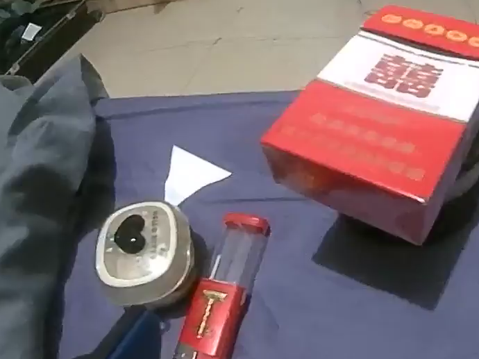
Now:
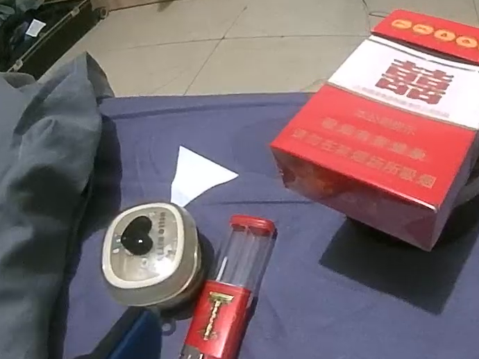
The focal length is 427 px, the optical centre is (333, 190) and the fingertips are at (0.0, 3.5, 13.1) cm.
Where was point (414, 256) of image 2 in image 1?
[408, 252]
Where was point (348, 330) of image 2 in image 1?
[342, 327]
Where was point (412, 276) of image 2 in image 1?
[405, 272]
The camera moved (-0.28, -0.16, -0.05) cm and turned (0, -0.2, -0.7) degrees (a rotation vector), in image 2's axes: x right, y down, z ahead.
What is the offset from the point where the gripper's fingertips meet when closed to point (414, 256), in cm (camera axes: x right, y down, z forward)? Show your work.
In image 1: (408, 252)
Lens distortion: small
Corrected for the turn = (408, 252) rotated by (0, 0.2, 0.7) degrees = (409, 253)
Parallax in x = 409 - 414 = -5 px, too small to triangulate
Estimated depth ≈ 17.4 cm
Right of the camera = (x - centre x) * depth / focal length = (414 - 333) * 17.4 / 427 = 3.3 cm
Down from the camera = (y - centre y) * depth / focal length = (256 - 190) * 17.4 / 427 = 2.7 cm
Offset = (right, down, depth) - fingertips = (3.3, 2.7, 17.4) - (0.0, 3.5, 13.1) = (3.3, -0.8, 4.3) cm
Would the fingertips close on that exact spot? no
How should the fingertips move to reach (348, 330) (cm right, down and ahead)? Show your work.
In image 1: (342, 327)
Lens distortion: small
Corrected for the turn = (342, 327) rotated by (0, 0.2, 0.7) degrees = (342, 327)
Parallax in x = 342 - 348 = -6 px, too small to triangulate
Estimated depth ≈ 15.9 cm
Right of the camera ≈ 0.6 cm
Down from the camera ≈ 5.4 cm
Offset = (right, down, depth) - fingertips = (0.6, 5.4, 15.9) - (0.0, 3.5, 13.1) = (0.6, 1.9, 2.8) cm
Would the fingertips close on that exact spot? no
